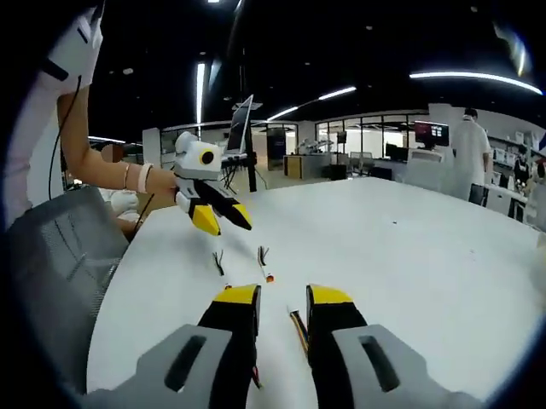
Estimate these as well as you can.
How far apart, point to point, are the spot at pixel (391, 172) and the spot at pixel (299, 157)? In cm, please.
258

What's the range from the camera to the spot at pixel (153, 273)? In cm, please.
22

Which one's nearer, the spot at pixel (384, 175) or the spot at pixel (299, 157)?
spot at pixel (384, 175)

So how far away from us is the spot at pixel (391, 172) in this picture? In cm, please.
359

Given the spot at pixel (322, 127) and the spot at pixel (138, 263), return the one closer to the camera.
spot at pixel (138, 263)

